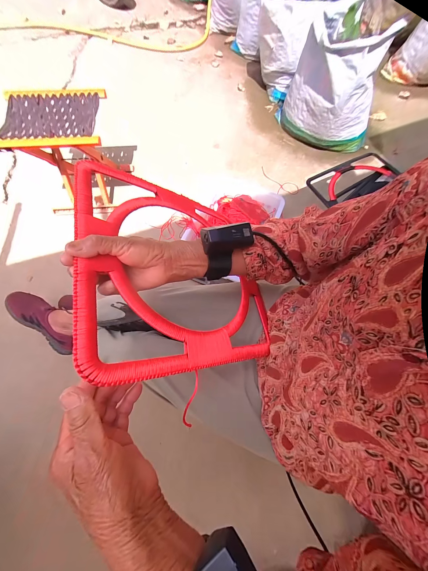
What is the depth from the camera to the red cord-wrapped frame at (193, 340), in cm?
37.3
